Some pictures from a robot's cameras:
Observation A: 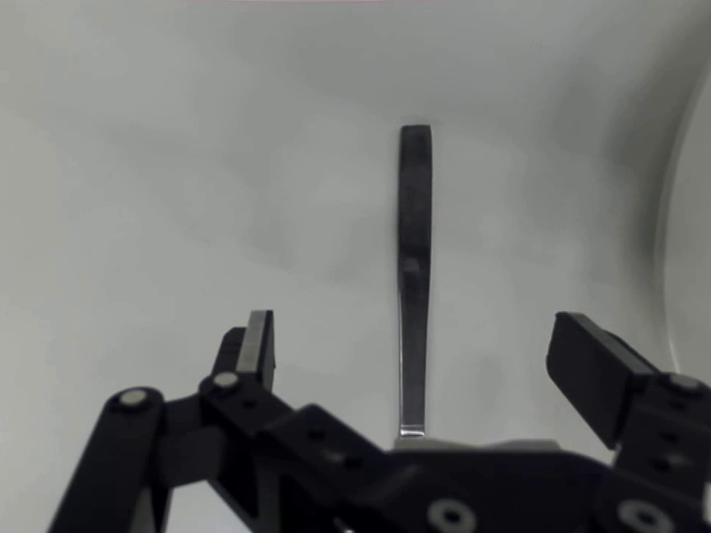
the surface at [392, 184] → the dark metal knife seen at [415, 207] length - 0.011 m
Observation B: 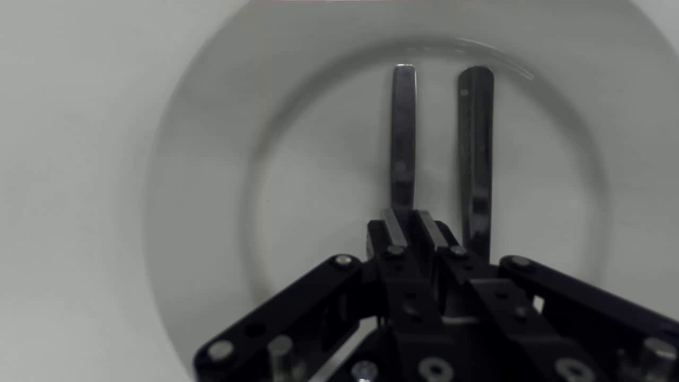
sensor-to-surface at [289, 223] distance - 0.184 m
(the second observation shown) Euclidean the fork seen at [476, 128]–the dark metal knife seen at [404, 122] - 0.034 m
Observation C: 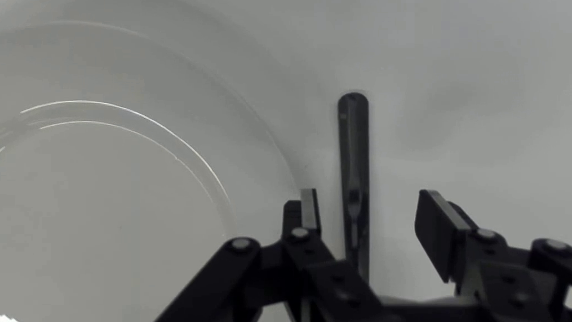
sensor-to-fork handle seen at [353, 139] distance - 0.199 m
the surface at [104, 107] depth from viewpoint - 0.208 m
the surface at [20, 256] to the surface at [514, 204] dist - 0.271 m
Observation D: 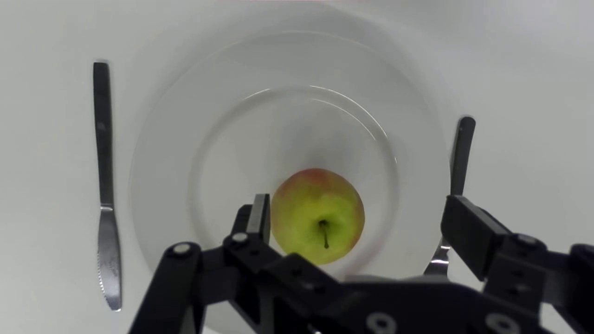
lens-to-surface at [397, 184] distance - 0.283 m
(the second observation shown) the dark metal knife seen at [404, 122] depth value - 0.176 m
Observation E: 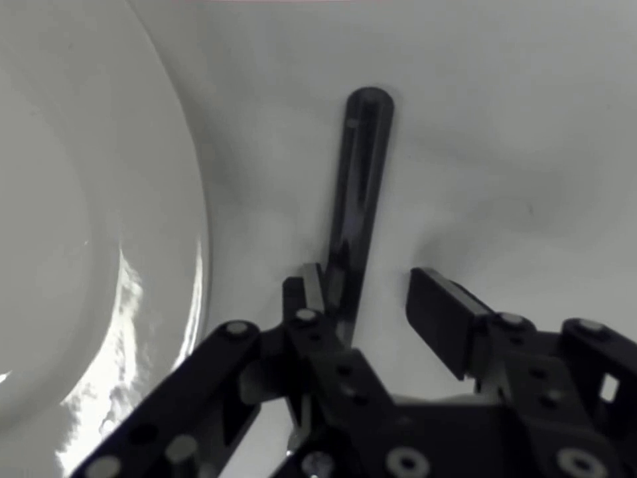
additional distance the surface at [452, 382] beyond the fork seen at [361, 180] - 0.023 m
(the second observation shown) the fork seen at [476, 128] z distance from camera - 0.175 m
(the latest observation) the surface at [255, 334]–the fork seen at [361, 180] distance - 0.065 m
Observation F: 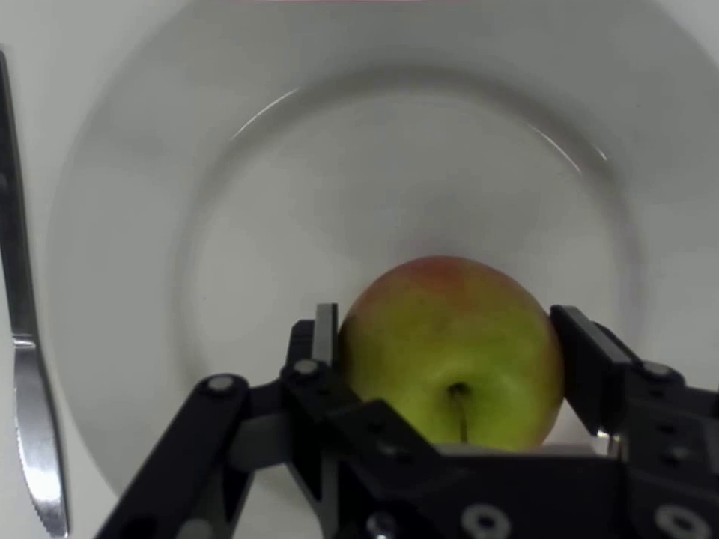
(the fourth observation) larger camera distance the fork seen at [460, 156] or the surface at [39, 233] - The fork seen at [460, 156]
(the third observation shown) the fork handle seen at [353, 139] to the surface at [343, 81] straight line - 0.031 m
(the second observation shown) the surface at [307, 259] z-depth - 0.185 m
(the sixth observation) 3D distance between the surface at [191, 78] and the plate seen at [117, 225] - 0.063 m
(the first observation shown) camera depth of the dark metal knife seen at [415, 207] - 0.180 m
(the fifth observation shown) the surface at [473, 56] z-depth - 0.150 m
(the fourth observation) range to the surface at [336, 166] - 0.275 m
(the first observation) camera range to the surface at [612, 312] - 0.194 m
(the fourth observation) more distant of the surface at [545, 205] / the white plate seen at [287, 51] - The surface at [545, 205]
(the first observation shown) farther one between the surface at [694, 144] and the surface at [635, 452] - The surface at [694, 144]
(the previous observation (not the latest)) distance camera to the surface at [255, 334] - 0.117 m
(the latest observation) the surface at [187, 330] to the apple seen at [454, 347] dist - 0.116 m
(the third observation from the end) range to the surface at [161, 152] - 0.255 m
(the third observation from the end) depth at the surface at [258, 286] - 0.097 m
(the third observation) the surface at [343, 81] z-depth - 0.198 m
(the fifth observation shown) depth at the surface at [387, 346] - 0.172 m
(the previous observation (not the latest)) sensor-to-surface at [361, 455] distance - 0.072 m
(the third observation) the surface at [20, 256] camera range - 0.218 m
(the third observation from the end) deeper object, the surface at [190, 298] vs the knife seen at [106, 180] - The knife seen at [106, 180]
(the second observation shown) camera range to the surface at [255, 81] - 0.181 m
